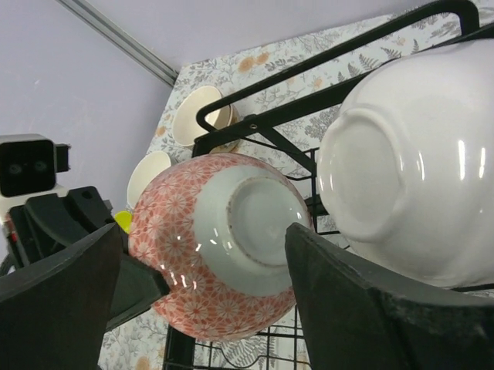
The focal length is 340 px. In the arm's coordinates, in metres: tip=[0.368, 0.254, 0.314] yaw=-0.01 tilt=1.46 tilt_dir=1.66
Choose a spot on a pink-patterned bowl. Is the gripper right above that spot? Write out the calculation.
Pink-patterned bowl: pixel (222, 243)
Where the gripper would land: (217, 236)
Gap right in the image: about 0.001 m
Gap up in the image: about -0.003 m
Image right, in the arm's axes = (cos(yaw), sin(yaw)) = (cos(-0.01), sin(-0.01)) = (1.000, -0.010)
Image up, in the arm's axes = (-sin(yaw), cos(yaw)) = (0.010, 1.000)
Move = gap right * image right + gap up * image up = 0.001 * (1.000, -0.010) + (-0.003) * (0.010, 1.000) = (0.001, -0.003) m
Goal = tip + move = (0.368, 0.254) + (0.001, -0.003) = (0.369, 0.251) m
Length of the move = sqrt(0.001^2 + (-0.003)^2) = 0.003 m
Lined up (within 0.02 m)? 0.003 < 0.02, so yes
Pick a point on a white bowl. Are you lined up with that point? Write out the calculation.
White bowl: pixel (426, 162)
Where the gripper would land: (217, 236)
Gap right in the image: about 0.087 m
Gap up in the image: about 0.005 m
Image right, in the arm's axes = (cos(yaw), sin(yaw)) = (cos(-0.01), sin(-0.01)) = (1.000, -0.010)
Image up, in the arm's axes = (-sin(yaw), cos(yaw)) = (0.010, 1.000)
Move = gap right * image right + gap up * image up = 0.087 * (1.000, -0.010) + 0.005 * (0.010, 1.000) = (0.087, 0.004) m
Goal = tip + move = (0.368, 0.254) + (0.087, 0.004) = (0.455, 0.258) m
Length of the move = sqrt(0.087^2 + 0.004^2) = 0.087 m
Lined up (within 0.02 m)? 0.087 >= 0.02, so no
